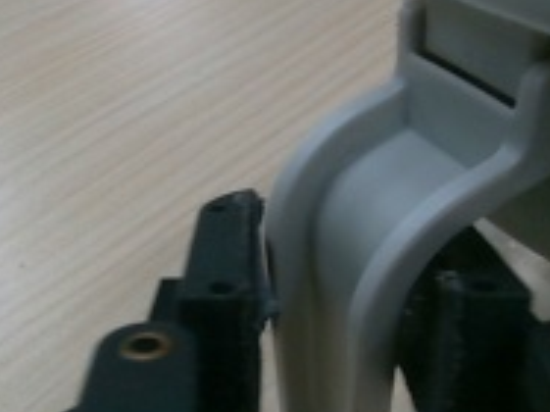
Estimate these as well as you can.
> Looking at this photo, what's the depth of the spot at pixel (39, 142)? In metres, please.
0.245 metres
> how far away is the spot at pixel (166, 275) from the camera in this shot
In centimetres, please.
18.7 centimetres
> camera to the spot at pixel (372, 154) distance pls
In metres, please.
0.090 metres
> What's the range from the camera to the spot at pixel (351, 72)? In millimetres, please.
253 millimetres
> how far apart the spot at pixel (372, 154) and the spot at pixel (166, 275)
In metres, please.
0.111 metres
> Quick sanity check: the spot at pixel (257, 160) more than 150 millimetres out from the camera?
yep
